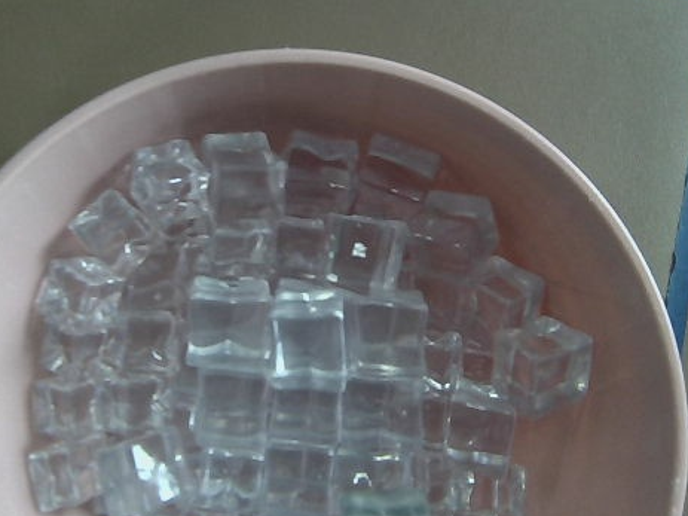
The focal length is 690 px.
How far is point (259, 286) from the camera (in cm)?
21.4
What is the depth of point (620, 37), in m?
0.28
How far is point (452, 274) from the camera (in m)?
0.22
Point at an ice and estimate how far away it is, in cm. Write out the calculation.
Pixel: (543, 359)
Edges: (541, 414), (545, 316)
Apparent size = √((545 - 541)² + (414 - 316)²) = 98 px
Real size ≈ 3.1 cm
Distance = focal length · real size / apparent size = 690 · 3.1 / 98 = 21.8 cm
